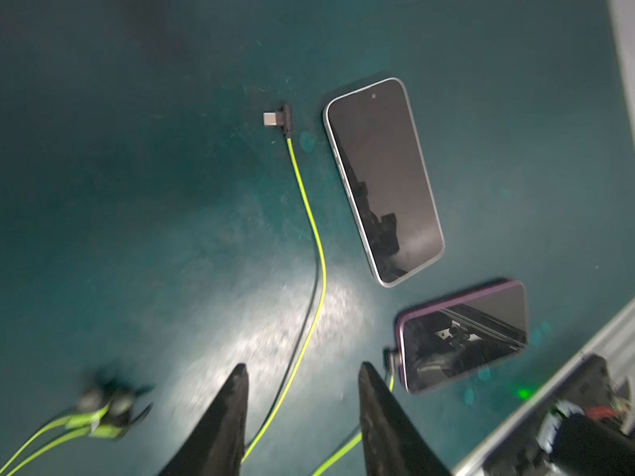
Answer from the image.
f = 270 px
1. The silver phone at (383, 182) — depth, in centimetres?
That's 21.6cm.
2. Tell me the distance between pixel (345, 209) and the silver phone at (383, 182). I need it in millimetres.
roughly 37mm
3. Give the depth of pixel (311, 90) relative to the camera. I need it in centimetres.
Roughly 19.2cm from the viewpoint.
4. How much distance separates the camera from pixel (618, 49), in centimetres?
It's roughly 30.6cm from the lens.
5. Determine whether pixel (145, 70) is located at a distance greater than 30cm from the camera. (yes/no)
No
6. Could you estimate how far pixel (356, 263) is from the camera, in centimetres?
It's 22.0cm away.
